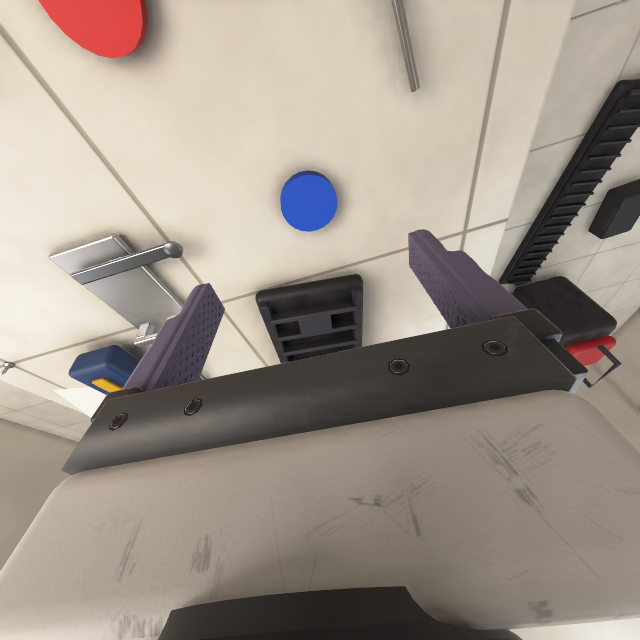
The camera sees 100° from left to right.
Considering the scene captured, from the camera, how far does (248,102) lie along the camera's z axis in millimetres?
191

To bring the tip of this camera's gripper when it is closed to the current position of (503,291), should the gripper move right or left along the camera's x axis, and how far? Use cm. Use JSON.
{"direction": "right", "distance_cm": 6.7}

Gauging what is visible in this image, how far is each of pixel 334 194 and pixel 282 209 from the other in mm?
49

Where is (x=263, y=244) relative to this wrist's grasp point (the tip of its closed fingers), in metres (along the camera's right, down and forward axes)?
(-0.053, -0.052, 0.125)

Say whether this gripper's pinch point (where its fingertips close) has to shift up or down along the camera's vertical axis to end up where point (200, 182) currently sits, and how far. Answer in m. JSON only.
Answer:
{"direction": "up", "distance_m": 0.090}

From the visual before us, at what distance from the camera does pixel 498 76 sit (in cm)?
19.9

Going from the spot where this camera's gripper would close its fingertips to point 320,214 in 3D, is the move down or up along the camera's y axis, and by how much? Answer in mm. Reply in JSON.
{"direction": "up", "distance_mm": 73}

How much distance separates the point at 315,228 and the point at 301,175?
0.163 feet

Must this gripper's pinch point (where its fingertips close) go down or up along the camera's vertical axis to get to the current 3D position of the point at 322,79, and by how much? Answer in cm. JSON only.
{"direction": "up", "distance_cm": 14.3}

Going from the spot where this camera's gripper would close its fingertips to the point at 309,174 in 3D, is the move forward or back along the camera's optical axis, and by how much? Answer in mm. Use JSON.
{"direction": "forward", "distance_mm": 72}

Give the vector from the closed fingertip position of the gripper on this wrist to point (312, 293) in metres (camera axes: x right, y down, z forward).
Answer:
(-0.003, -0.005, 0.158)

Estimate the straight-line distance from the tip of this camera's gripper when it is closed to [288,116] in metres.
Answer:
0.137

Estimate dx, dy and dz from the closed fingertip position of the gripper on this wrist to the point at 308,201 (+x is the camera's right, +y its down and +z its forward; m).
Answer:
(-0.004, -0.080, 0.088)

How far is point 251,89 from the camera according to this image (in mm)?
186

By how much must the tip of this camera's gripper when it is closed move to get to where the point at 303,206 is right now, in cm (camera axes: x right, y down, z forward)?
(-0.9, -7.7, 9.1)

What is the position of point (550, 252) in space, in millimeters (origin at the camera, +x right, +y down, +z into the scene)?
(1146, -336, 1321)

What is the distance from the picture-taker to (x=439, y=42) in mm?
181

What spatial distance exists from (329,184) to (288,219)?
48 millimetres

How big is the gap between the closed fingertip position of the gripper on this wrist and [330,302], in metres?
0.174

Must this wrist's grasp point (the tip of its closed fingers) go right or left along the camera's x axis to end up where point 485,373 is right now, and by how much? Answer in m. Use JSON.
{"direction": "right", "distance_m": 0.039}
